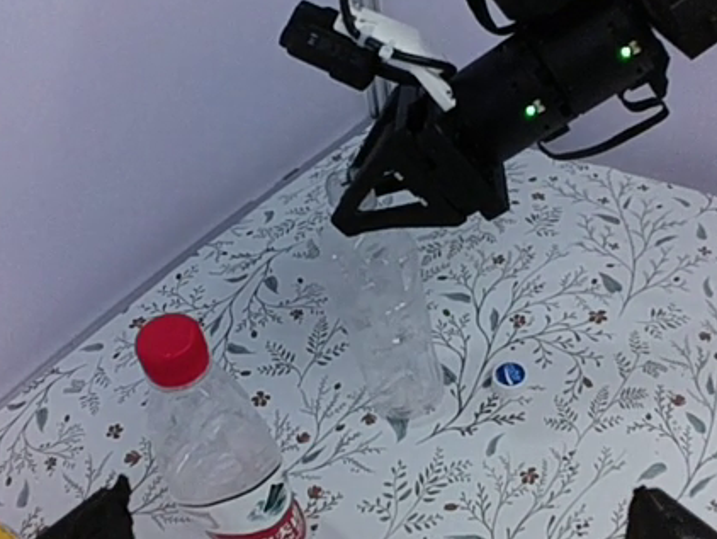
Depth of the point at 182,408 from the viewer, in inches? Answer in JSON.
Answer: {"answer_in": 9.9}
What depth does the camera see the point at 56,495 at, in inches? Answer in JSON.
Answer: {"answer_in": 17.3}
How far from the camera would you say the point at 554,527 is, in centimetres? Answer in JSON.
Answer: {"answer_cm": 36.2}
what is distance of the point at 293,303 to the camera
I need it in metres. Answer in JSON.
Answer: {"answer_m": 0.590}
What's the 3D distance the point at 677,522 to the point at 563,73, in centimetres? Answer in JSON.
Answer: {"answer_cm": 23.2}
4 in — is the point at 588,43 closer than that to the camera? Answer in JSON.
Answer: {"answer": false}
